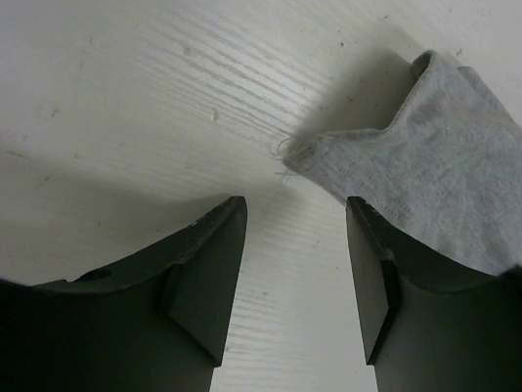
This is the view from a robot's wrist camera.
**Question:** side-to-side offset of the cloth near (455, 174) from fingertips
[cm] Tell me briefly.
**Answer:** Should be 8.2 centimeters to the right.

**Question:** After going 7 centimeters forward, am I still short of the cloth near (455, 174)? Reply YES or NO.
**Answer:** NO

